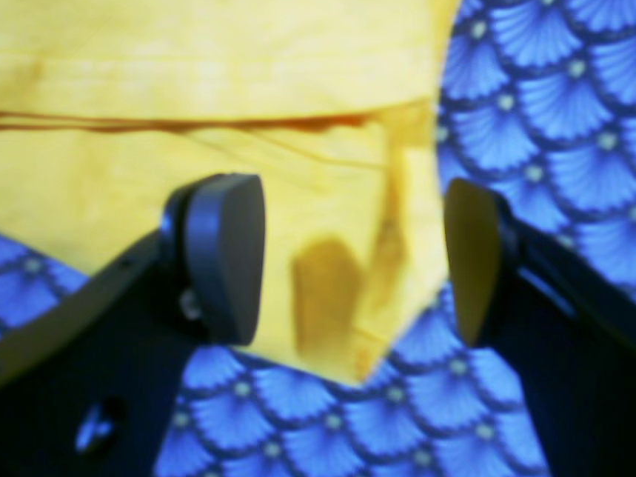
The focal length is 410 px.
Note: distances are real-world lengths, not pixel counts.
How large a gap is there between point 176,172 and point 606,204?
0.537ft

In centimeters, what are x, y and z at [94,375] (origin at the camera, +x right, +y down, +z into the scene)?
(-3.5, 2.1, 6.7)

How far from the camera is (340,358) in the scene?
6.25 inches

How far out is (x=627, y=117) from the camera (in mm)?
141

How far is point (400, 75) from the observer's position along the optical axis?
0.151 m

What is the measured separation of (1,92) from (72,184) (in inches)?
1.76

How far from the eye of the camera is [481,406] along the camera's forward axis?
0.154 metres

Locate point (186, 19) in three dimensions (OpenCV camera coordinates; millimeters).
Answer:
(-50, -84, 159)

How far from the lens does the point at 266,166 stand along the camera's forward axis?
0.158 metres

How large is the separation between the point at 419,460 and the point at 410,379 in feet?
0.109

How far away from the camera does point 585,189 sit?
0.144 metres

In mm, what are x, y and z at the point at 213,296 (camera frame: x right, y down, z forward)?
(-21, 12, 86)

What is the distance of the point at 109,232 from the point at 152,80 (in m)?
0.061

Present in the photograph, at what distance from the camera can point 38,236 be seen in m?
0.170

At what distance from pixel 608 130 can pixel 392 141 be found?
0.081 m

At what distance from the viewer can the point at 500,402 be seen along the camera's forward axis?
15.3 centimetres

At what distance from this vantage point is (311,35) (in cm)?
15.4

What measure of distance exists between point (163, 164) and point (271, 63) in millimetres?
56
